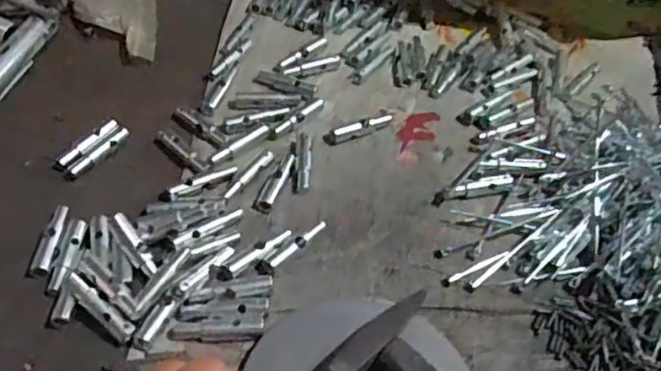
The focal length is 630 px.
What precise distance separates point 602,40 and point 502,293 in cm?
31.7

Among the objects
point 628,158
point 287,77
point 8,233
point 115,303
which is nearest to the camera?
point 115,303

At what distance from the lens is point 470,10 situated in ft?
1.968

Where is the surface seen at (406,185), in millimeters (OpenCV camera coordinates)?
(56, 0, 468)

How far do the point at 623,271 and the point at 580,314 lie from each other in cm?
4.0

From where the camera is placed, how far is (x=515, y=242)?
43.1 cm

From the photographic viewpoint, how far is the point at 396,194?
46.1 centimetres

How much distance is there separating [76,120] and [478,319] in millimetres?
328

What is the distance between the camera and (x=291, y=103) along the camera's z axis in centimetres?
50.6

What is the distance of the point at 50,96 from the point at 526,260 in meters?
0.378

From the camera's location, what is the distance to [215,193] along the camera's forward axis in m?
0.440

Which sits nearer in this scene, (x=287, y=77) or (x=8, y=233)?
(x=8, y=233)

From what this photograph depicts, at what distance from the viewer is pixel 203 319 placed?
1.213 feet

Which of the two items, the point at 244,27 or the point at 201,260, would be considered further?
the point at 244,27

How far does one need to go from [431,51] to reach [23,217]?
353 mm

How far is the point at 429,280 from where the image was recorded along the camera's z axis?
40.6 centimetres

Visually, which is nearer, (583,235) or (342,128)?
(583,235)

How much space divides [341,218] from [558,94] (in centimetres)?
23.8

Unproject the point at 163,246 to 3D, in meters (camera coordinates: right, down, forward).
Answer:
(-0.107, 0.039, 0.405)

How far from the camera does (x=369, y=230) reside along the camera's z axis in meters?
0.435

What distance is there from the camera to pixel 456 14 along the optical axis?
0.595 m

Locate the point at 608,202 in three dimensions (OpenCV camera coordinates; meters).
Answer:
(0.193, 0.012, 0.439)

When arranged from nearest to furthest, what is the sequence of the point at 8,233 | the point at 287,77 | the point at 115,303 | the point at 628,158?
the point at 115,303
the point at 8,233
the point at 628,158
the point at 287,77
